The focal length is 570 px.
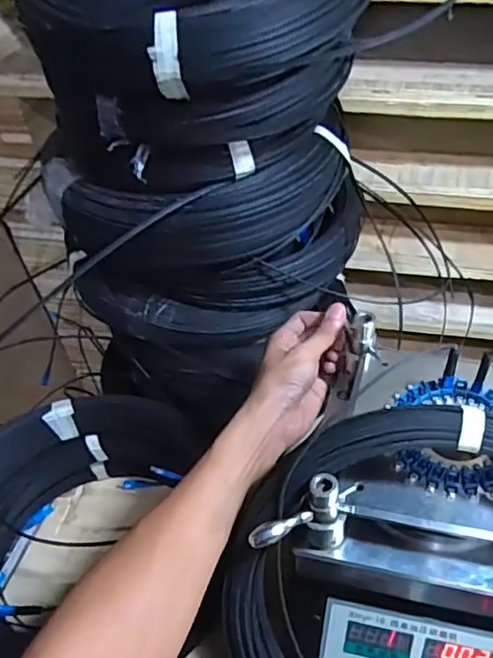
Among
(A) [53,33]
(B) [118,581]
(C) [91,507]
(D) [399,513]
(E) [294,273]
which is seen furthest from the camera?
(C) [91,507]

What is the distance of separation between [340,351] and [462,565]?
8.62 inches

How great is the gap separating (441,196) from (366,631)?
2.047 ft

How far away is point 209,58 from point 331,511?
0.36 metres

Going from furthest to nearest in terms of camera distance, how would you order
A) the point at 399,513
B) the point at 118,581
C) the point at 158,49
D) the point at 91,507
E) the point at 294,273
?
1. the point at 91,507
2. the point at 294,273
3. the point at 158,49
4. the point at 399,513
5. the point at 118,581

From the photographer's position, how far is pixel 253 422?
462 millimetres

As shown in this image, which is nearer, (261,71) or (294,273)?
(261,71)

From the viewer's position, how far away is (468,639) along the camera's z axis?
39.3cm

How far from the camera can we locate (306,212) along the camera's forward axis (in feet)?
2.04

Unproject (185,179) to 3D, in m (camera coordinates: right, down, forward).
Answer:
(-0.055, -0.131, 0.574)

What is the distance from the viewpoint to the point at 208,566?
38.5 cm

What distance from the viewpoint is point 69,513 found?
71.8cm

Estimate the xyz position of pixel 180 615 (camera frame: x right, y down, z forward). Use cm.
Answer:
(-4.3, 18.4, 34.4)

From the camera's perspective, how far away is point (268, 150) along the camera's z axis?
596 mm

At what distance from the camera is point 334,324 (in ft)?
1.72

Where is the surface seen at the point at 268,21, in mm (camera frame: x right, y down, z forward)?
(20, -233, 507)

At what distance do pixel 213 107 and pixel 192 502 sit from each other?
1.090 feet

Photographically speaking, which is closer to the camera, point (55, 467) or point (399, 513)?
point (399, 513)

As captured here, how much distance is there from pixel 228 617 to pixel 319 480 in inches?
5.22

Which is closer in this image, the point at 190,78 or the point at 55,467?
the point at 190,78

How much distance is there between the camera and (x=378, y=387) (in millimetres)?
473

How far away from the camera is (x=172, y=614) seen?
33.5 centimetres

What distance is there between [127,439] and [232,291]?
0.23 m
